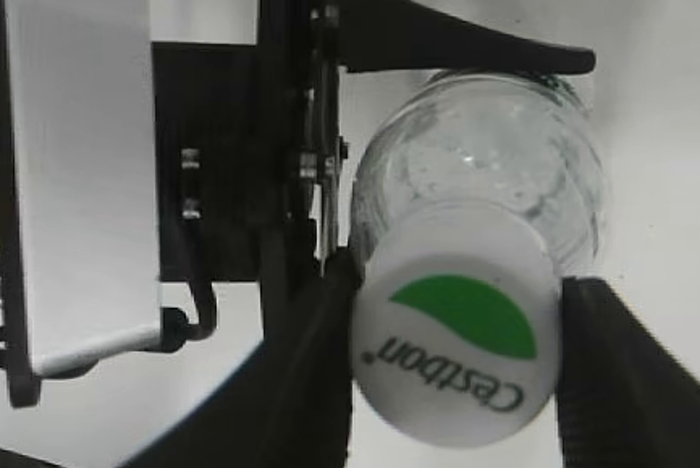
### Considering only vertical motion in the image, which direction moves the gripper away from the bottle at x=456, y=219?
down

### When the bottle is moved to the white cap at x=456, y=308, is the motion up or down in the image?
down

